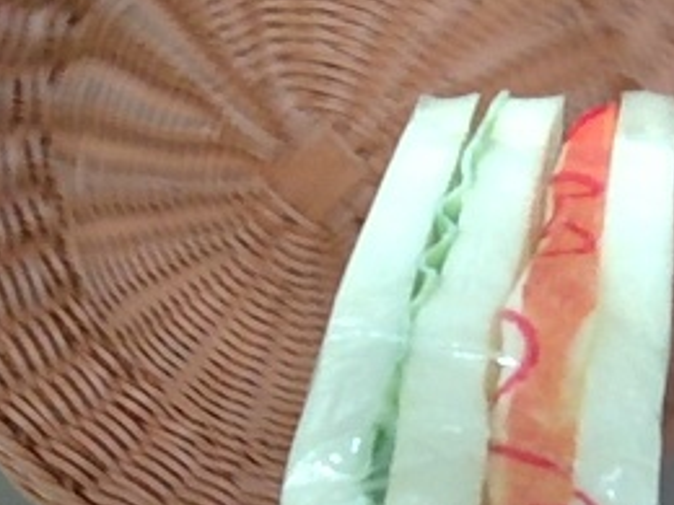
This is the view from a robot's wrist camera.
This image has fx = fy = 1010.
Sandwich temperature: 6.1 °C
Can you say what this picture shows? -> It shows a sandwich with green and orange-red fillings lying in a brown wicker basket.
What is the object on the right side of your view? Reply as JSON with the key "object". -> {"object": "sandwich"}
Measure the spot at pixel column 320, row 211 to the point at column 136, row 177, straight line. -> 7.1 centimetres
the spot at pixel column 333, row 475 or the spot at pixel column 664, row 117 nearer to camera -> the spot at pixel column 333, row 475
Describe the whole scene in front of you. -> A sandwich made with pale, crustless bread sits at the right of a brown woven basket. It has a green leafy layer and an orange-red layer with thin red strips or lines on it, and shiny patches suggest a clear wrapper. The left side of the basket is bare, showing its weave.
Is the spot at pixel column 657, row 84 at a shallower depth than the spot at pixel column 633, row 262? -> no
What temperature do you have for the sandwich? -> The sandwich is at 6.1 °C.
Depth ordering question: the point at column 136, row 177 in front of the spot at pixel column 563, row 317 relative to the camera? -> no
